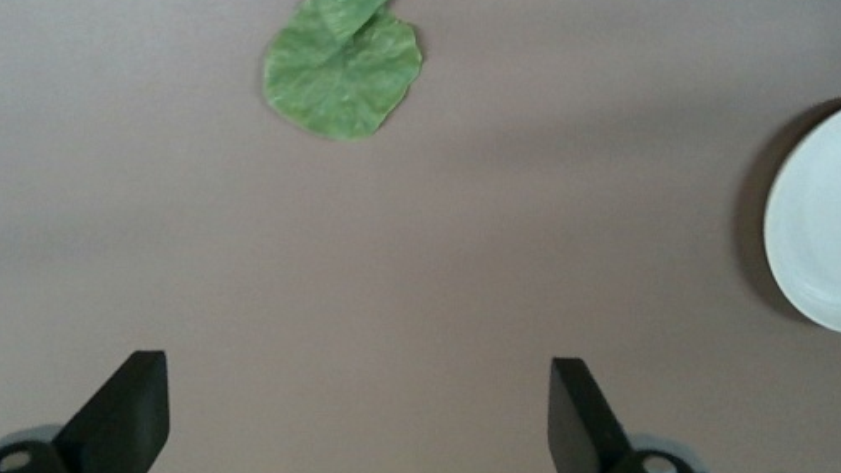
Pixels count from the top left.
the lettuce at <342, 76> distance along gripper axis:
32.7 centimetres.
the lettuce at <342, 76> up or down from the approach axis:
Up.
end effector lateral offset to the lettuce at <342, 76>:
3.3 centimetres to the left.
